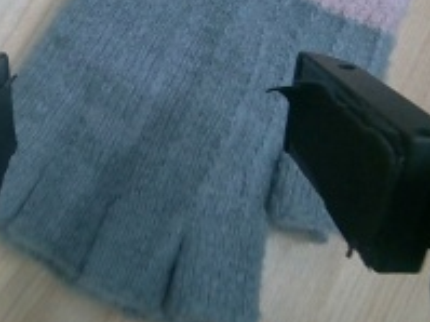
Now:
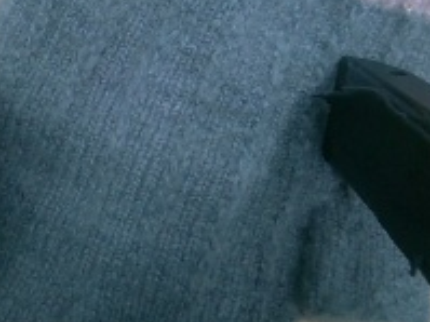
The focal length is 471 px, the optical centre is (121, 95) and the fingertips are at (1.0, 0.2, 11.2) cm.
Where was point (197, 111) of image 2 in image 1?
[211, 68]
